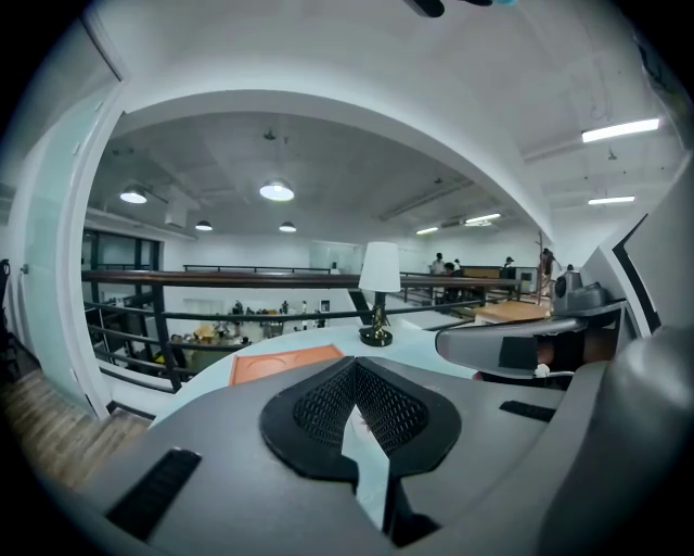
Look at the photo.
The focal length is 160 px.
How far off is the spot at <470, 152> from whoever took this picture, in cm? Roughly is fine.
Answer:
120
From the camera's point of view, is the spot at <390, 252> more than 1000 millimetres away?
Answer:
no
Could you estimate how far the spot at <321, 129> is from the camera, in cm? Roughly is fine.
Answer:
209
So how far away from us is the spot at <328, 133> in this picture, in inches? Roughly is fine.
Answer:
86
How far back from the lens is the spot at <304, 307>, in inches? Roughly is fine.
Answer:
246
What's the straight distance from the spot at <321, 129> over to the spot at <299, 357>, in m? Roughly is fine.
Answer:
3.11
